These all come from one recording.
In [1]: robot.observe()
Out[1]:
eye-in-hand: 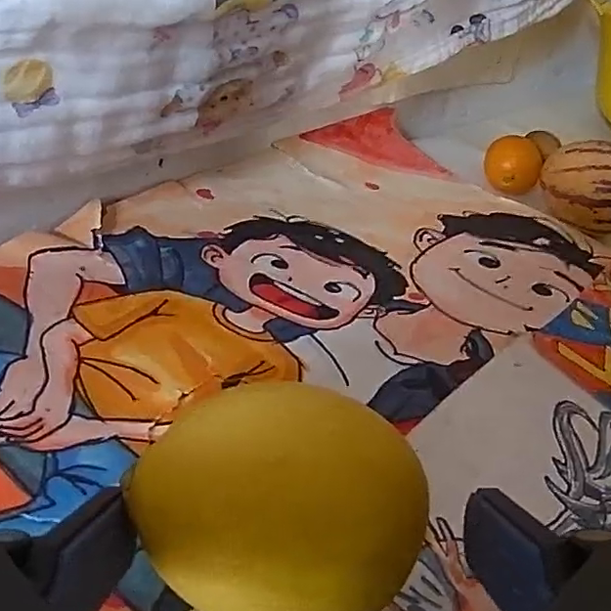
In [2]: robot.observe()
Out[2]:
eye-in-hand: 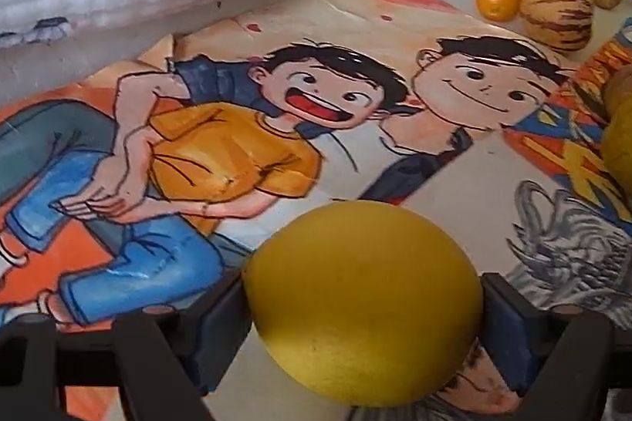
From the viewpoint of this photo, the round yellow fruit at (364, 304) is 5 inches away.
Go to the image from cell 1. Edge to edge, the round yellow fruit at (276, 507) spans 2 inches.
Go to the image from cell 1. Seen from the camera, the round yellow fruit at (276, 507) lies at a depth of 5 inches.
